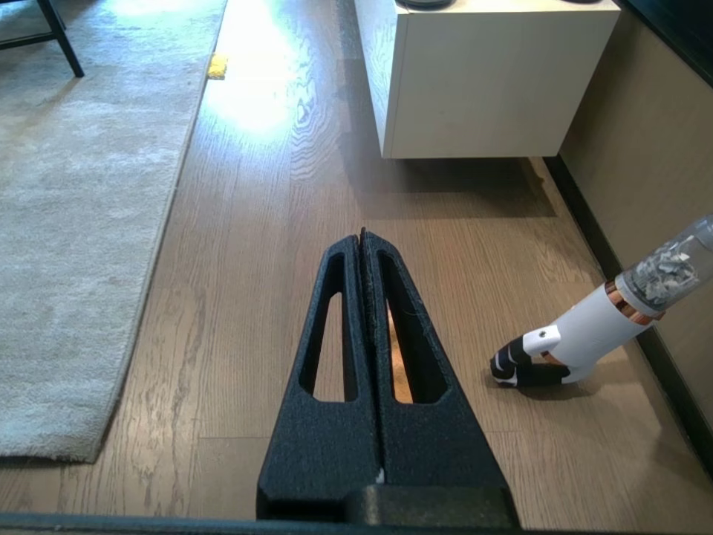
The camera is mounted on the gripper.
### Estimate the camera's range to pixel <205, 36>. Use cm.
161.1 cm

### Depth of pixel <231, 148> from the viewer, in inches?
47.8 in

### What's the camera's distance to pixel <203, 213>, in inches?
41.4 in

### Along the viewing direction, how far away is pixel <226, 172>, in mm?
1150 mm

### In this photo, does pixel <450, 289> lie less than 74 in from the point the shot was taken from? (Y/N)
Y

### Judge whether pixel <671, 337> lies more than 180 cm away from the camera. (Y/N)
N

